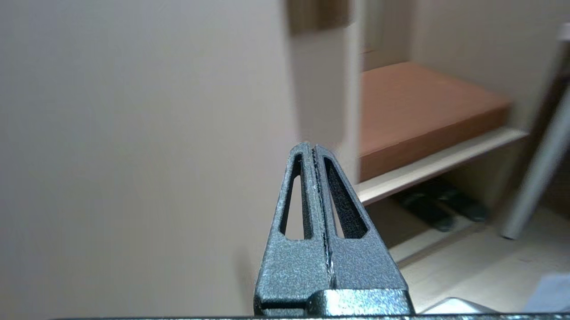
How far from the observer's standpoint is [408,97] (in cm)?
85.9

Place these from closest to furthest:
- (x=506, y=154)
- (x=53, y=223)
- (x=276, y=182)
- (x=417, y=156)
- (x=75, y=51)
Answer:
(x=75, y=51) → (x=53, y=223) → (x=276, y=182) → (x=417, y=156) → (x=506, y=154)

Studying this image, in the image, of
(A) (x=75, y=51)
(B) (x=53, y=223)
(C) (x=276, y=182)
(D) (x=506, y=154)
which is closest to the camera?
(A) (x=75, y=51)

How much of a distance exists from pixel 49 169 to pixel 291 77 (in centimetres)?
27.7

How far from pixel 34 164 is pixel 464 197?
1195mm

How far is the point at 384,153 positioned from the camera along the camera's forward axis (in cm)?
69.6

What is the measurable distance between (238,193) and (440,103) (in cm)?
68.3

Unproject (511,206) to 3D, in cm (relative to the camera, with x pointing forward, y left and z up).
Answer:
(99.4, -78.6, -14.9)

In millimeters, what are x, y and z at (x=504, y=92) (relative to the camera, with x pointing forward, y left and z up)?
(834, -639, 209)

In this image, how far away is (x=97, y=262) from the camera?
1.200 ft

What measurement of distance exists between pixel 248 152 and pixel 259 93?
0.260 feet

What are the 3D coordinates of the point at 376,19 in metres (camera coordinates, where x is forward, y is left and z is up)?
(0.985, -0.313, 0.497)

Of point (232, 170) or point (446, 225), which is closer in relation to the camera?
point (232, 170)

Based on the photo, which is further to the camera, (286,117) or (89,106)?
(286,117)

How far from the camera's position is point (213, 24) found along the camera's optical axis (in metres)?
0.284

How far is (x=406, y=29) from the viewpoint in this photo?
1052mm

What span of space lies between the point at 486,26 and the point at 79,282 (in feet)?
3.638

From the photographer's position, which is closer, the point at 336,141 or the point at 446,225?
the point at 336,141

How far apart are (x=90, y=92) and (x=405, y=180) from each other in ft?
2.155

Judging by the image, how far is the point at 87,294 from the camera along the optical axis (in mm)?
382

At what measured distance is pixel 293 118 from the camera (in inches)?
14.95

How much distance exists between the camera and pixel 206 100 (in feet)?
1.051

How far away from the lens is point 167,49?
0.915 feet
